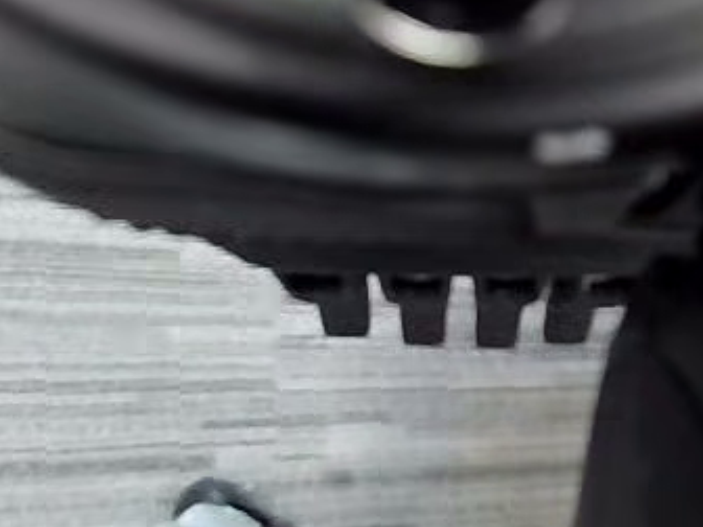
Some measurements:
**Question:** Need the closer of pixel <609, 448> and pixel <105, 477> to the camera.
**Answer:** Pixel <609, 448> is closer to the camera.

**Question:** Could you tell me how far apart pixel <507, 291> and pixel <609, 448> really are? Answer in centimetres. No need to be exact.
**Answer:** Approximately 5 cm.

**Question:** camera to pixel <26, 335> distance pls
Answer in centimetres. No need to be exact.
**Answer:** 60 cm or so.

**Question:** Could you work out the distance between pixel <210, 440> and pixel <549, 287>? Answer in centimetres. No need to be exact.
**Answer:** approx 53 cm

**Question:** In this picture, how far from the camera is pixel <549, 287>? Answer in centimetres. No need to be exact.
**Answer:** Roughly 9 cm from the viewpoint.

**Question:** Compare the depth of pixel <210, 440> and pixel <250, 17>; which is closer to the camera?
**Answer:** That's pixel <250, 17>.

